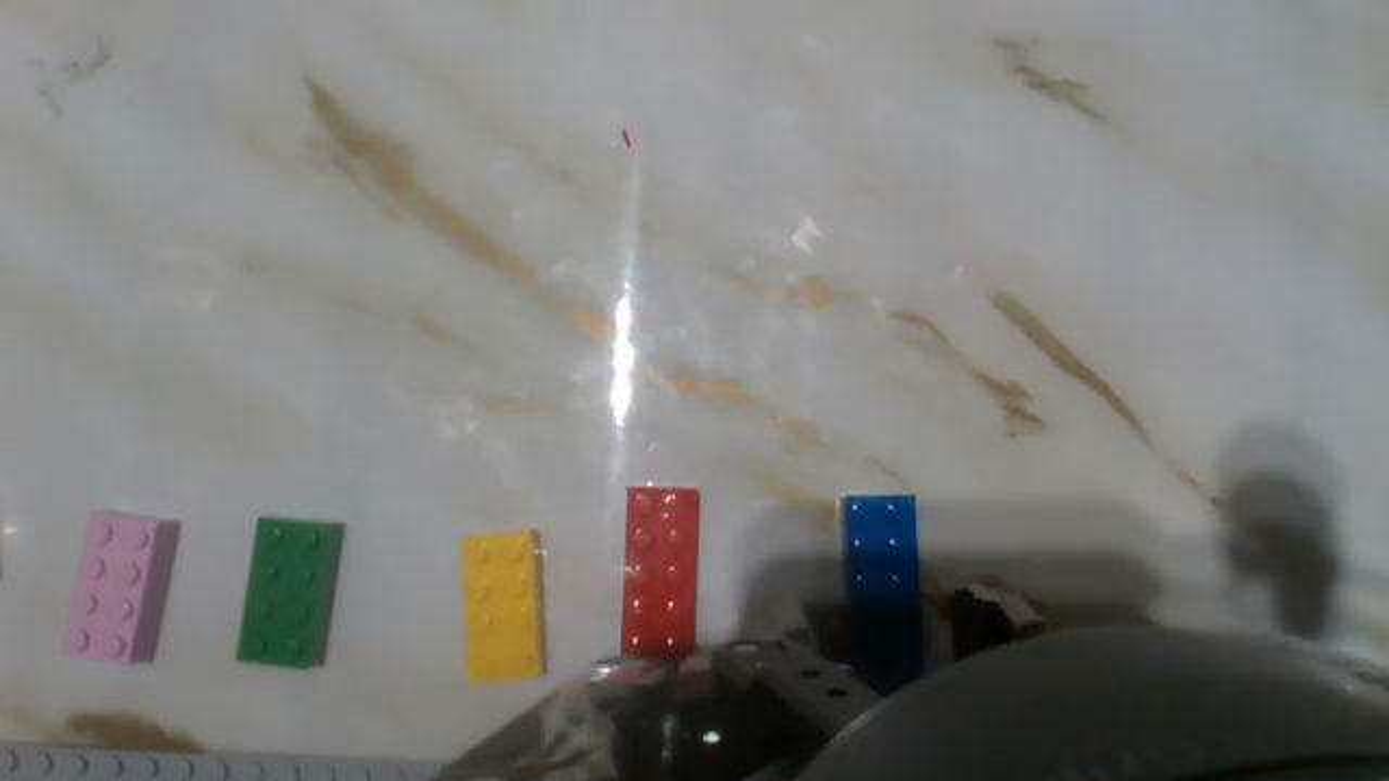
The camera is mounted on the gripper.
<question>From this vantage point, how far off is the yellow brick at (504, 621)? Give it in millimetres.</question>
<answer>221 millimetres.</answer>
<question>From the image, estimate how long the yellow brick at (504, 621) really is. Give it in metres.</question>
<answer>0.032 metres.</answer>
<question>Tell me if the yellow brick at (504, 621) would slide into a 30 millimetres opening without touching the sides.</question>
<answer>Yes.</answer>
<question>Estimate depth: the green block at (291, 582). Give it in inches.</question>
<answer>8.7 inches.</answer>
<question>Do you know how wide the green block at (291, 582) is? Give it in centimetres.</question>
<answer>1.8 centimetres.</answer>
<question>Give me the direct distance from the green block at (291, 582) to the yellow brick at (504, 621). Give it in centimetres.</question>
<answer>4.8 centimetres.</answer>
